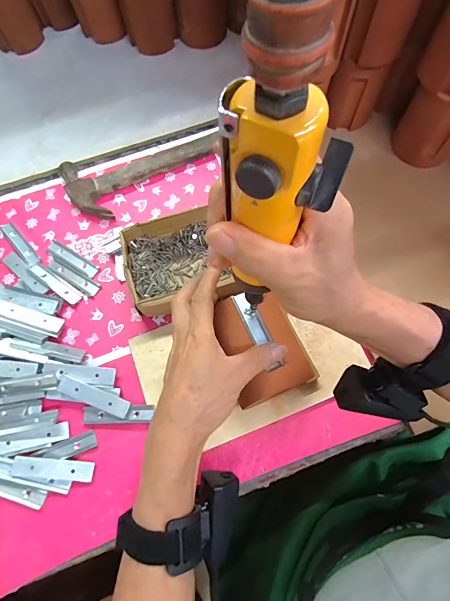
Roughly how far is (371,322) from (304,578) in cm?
31.1

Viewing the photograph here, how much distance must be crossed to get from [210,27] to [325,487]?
2.248 feet

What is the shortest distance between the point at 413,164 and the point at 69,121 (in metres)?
0.497

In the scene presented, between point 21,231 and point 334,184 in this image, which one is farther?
point 21,231

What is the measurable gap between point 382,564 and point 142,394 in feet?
0.889

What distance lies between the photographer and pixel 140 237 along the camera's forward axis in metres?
0.432

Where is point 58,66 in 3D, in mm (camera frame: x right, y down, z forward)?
(-262, -368, 550)

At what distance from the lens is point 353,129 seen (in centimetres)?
49.7

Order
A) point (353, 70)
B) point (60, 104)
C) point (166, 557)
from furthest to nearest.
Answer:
1. point (60, 104)
2. point (353, 70)
3. point (166, 557)

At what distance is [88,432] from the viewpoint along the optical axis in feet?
1.236

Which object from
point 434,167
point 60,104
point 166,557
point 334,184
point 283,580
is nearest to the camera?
point 334,184

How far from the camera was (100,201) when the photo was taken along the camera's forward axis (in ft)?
1.608

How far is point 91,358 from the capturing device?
407 mm

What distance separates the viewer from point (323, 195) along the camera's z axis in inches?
6.08

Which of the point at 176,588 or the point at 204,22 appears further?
the point at 204,22

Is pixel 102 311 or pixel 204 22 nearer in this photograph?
pixel 102 311

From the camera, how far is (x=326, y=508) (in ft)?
1.332

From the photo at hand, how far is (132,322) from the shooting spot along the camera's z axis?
423 mm

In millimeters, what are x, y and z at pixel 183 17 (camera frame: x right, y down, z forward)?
(-62, -426, 527)

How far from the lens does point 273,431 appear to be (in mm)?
374

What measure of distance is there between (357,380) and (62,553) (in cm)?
32.8

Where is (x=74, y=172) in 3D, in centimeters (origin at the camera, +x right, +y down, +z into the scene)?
(-20.9, -17.7, 48.5)

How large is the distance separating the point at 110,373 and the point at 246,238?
277mm
